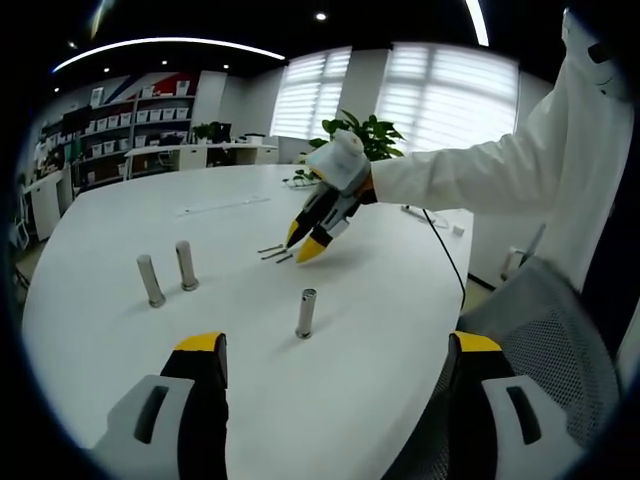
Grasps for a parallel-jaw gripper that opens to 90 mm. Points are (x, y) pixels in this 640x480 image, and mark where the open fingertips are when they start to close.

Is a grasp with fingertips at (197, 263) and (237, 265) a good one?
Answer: No

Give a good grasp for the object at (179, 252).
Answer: [[172, 273], [199, 256]]

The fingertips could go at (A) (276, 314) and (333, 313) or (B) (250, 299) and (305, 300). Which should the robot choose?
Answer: A

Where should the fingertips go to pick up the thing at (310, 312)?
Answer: [[287, 317], [323, 310]]

